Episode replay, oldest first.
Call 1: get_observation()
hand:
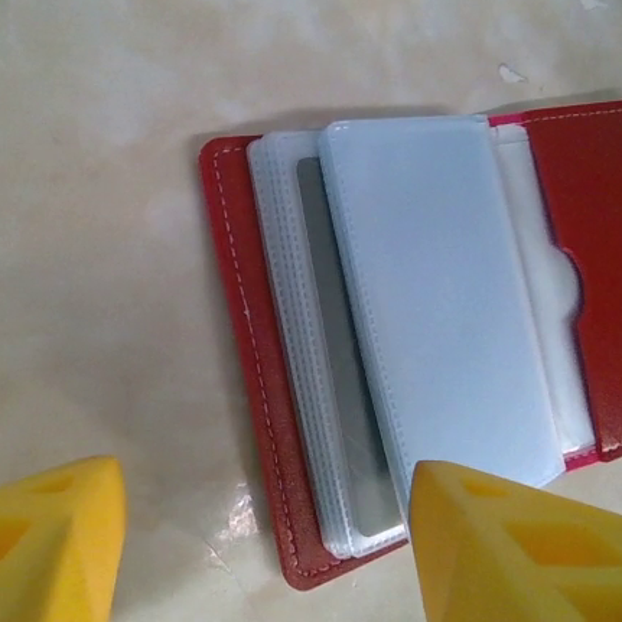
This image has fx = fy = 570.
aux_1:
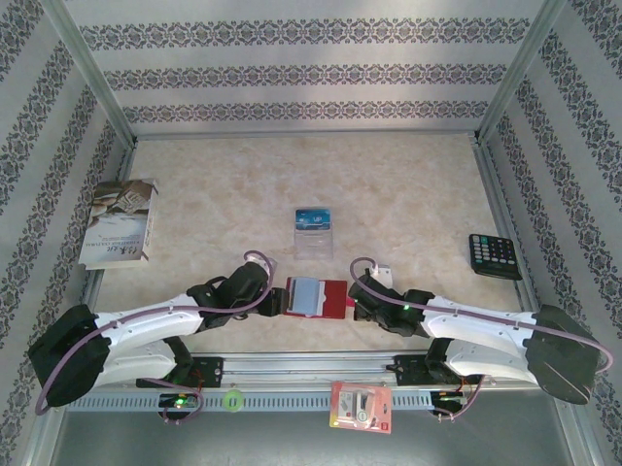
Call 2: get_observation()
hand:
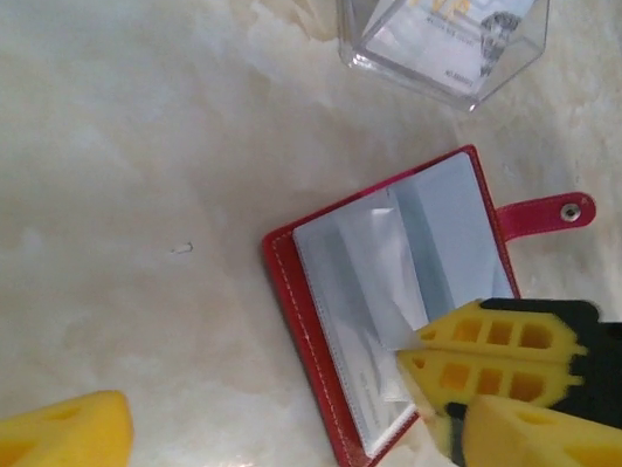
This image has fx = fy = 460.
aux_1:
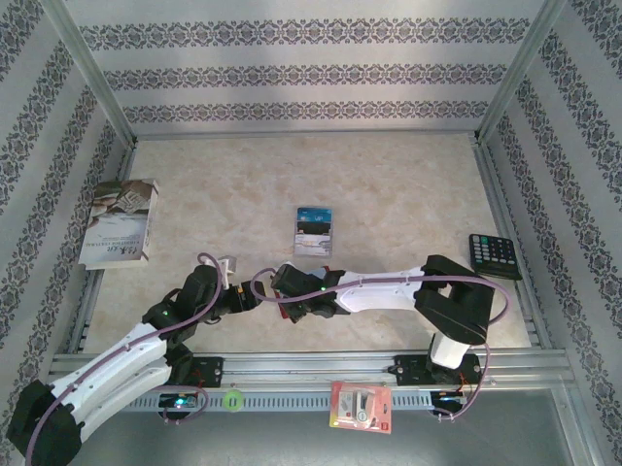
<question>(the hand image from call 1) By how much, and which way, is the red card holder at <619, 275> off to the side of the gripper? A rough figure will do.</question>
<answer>Right: 4 in</answer>
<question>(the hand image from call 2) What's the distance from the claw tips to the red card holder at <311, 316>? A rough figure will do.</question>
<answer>3 in</answer>
